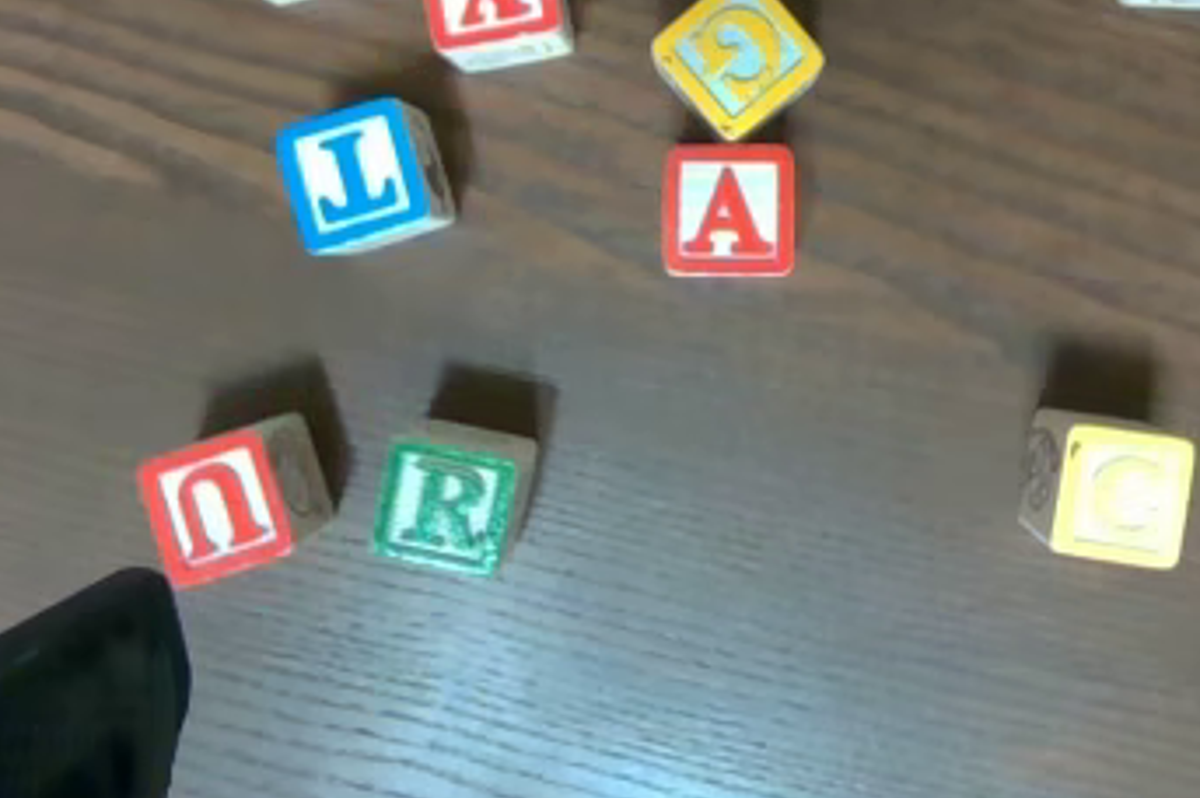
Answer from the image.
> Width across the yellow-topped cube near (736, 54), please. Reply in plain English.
3.1 centimeters, roughly.
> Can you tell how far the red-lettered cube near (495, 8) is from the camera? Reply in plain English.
The red-lettered cube near (495, 8) sits about 26.3 centimeters away.
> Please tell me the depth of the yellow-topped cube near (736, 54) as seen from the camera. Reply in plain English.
The yellow-topped cube near (736, 54) sits about 26.3 centimeters away.
